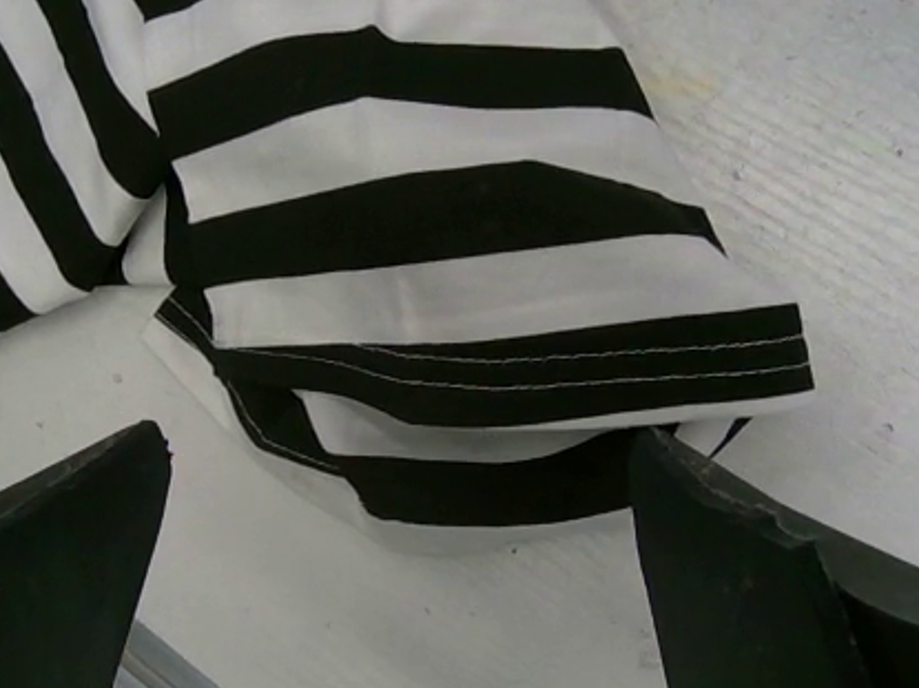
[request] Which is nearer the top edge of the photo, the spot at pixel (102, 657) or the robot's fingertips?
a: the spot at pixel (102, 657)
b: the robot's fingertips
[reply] b
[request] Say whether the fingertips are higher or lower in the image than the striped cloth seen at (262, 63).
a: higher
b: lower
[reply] b
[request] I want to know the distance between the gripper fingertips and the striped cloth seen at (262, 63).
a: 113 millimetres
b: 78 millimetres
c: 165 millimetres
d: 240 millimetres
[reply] a
